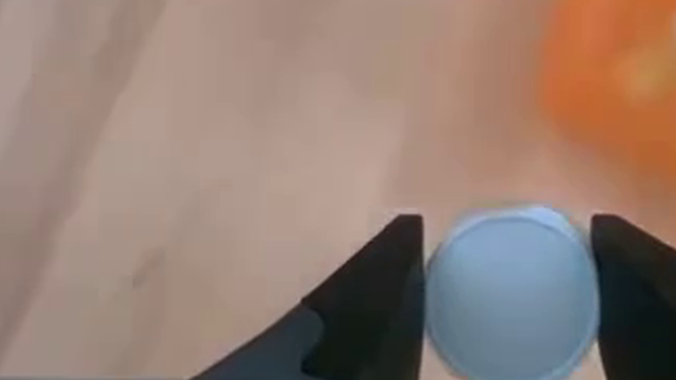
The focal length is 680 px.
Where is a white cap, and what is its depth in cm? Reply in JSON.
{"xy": [511, 276], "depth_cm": 9.5}
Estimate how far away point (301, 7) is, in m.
0.248
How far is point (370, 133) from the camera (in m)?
0.245
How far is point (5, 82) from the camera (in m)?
0.213
